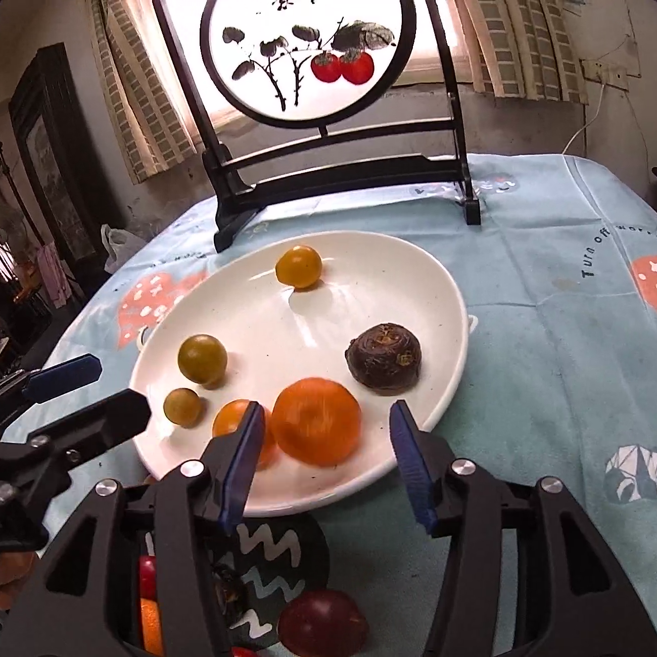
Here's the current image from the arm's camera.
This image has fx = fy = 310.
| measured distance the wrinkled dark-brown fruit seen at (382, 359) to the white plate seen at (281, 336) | 102 mm |
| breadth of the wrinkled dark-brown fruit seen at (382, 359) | 45 mm |
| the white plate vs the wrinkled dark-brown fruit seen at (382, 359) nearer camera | The wrinkled dark-brown fruit |
